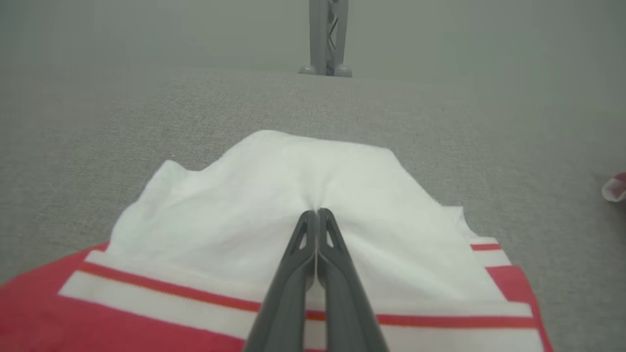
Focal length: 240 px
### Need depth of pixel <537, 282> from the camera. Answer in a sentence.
From the lens, pixel <537, 282> is about 11.3 cm away.

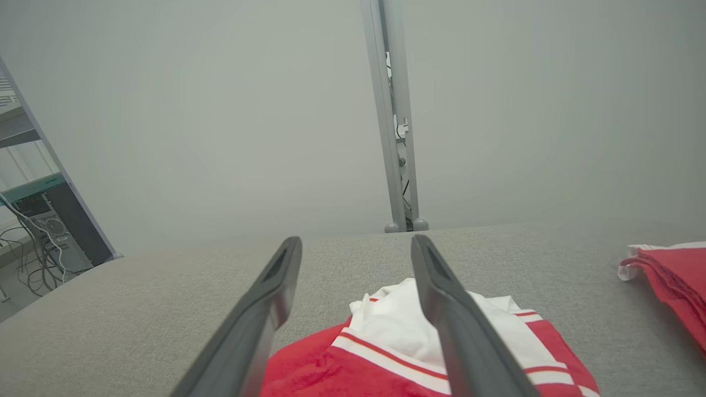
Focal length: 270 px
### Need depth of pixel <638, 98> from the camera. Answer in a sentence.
From the lens, pixel <638, 98> is about 51.7 cm away.

